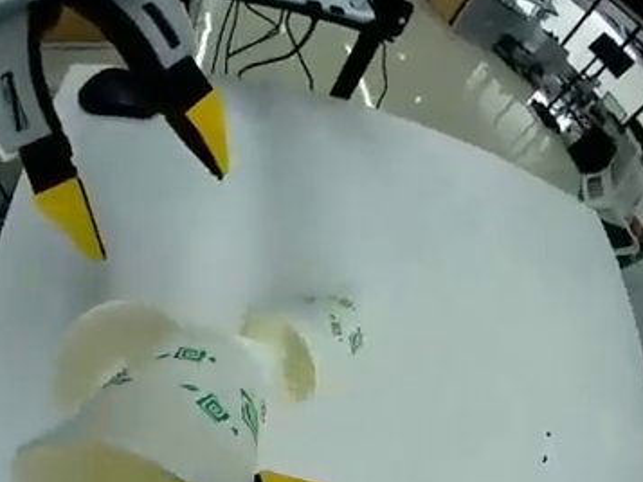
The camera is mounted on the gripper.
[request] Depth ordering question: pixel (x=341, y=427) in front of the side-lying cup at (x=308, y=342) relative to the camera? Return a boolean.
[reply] false
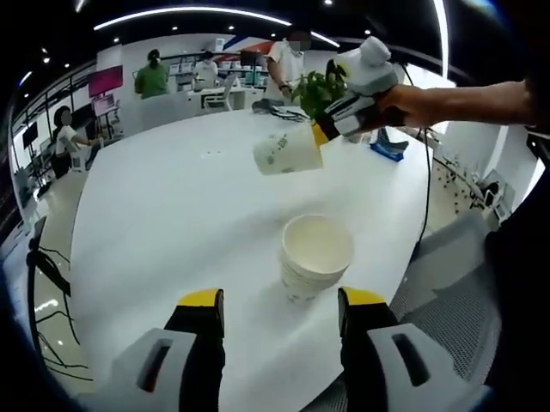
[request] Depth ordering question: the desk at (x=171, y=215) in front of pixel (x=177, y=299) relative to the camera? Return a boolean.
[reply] false
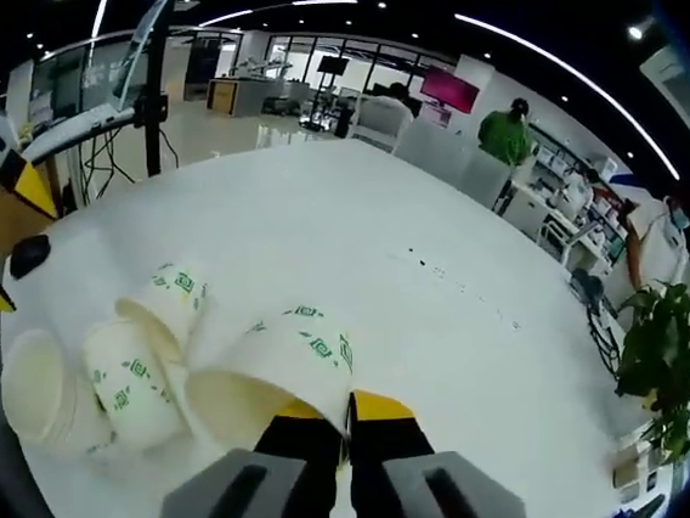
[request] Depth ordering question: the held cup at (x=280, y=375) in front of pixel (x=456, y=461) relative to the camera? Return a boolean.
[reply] false
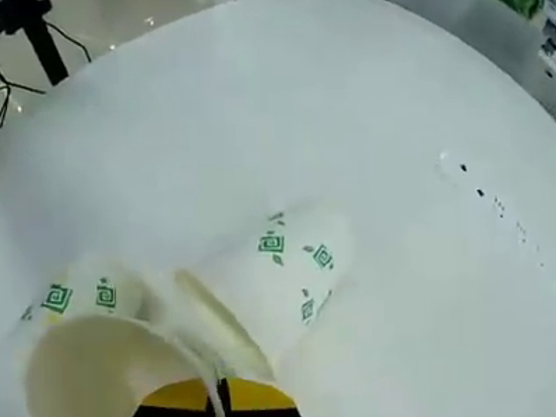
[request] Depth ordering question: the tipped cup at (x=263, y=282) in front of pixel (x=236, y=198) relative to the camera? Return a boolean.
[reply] true
